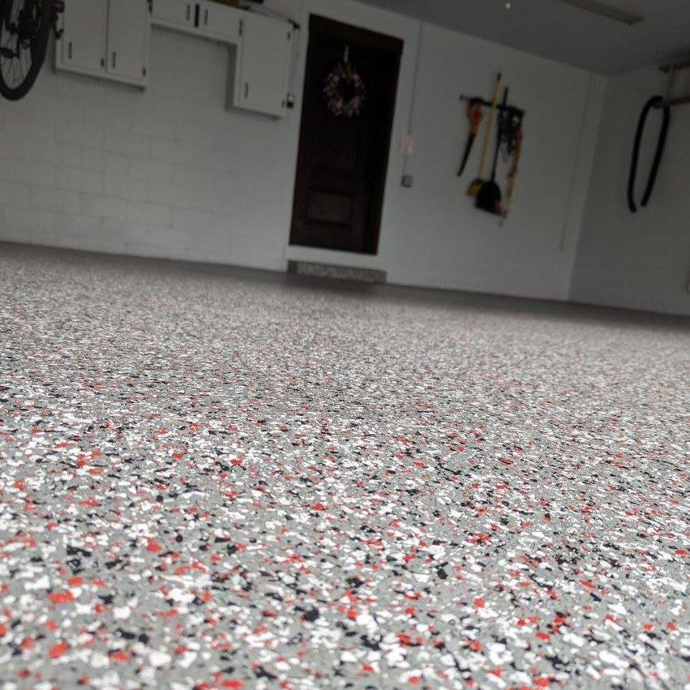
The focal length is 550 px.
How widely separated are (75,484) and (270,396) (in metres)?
0.34

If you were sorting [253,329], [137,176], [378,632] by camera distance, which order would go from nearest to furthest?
1. [378,632]
2. [253,329]
3. [137,176]

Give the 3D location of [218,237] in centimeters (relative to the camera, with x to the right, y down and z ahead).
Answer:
(-126, -107, 550)

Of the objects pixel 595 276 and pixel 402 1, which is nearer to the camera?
pixel 402 1

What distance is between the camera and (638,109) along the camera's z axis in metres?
6.49

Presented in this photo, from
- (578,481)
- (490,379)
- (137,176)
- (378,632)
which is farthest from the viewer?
(137,176)

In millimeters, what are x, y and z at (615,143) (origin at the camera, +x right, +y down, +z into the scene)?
(3311, -2469, 6750)

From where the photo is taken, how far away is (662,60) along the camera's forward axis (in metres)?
6.14

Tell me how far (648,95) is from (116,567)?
7681 millimetres

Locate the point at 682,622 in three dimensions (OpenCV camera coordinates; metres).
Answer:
(0.20, 0.17, 0.33)

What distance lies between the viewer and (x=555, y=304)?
5.82 metres

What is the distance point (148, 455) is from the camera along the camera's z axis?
0.48 metres

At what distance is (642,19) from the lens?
520cm

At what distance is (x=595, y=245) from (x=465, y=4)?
130 inches

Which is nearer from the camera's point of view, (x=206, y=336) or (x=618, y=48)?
(x=206, y=336)

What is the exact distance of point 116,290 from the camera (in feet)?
5.98

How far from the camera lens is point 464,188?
638 cm

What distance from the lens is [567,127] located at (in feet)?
22.3

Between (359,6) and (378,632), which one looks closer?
(378,632)

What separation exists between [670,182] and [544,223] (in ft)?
4.64

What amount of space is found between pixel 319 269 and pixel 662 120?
13.8 feet

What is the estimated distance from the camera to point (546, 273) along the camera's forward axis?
7.09 m

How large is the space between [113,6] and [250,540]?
209 inches
